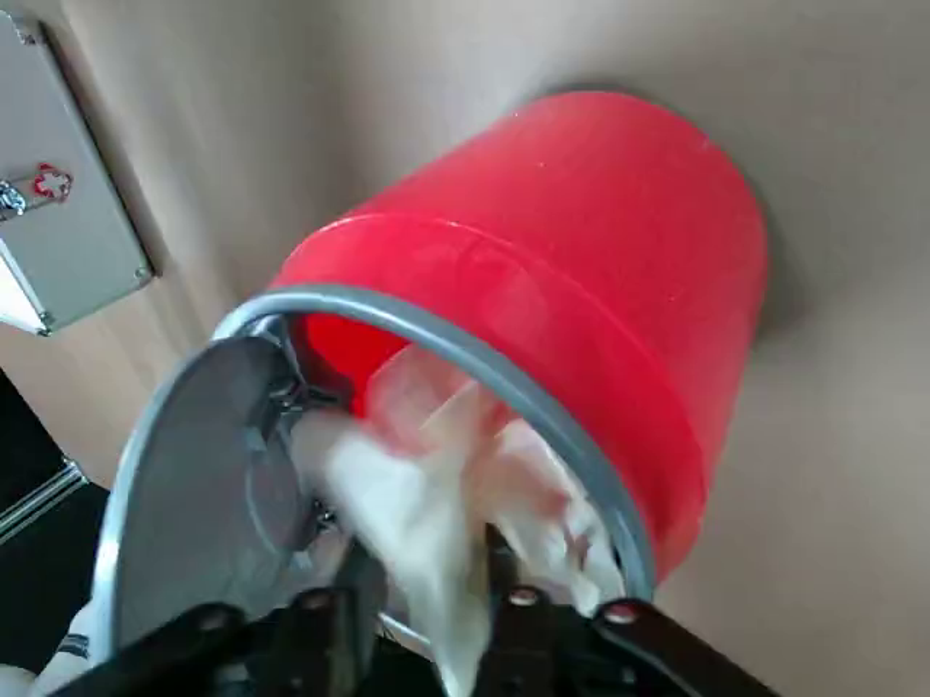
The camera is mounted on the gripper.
Input: How far is the raised lid at 189,494 from where the fingertips are? If something is missing from the image, reply "not visible".
Output: Roughly 67 mm.
